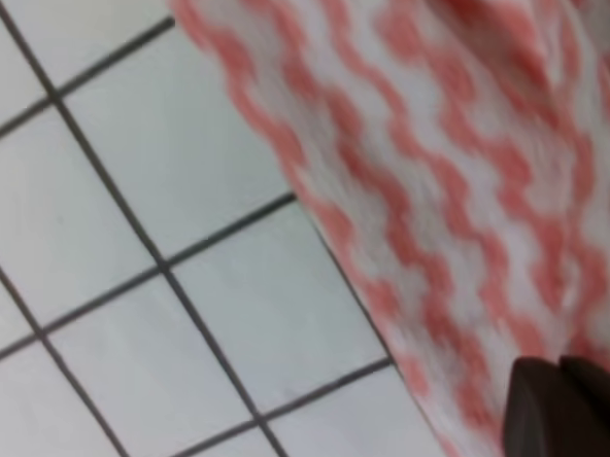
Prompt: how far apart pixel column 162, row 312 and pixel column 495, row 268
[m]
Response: 0.081

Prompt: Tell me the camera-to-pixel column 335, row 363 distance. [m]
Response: 0.155

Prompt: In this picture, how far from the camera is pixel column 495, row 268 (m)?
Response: 0.140

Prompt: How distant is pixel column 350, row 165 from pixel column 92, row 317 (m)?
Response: 0.078

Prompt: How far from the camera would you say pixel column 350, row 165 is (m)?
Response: 0.137

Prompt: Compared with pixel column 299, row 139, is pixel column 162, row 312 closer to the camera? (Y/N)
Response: N

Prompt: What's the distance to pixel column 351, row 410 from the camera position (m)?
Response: 0.158

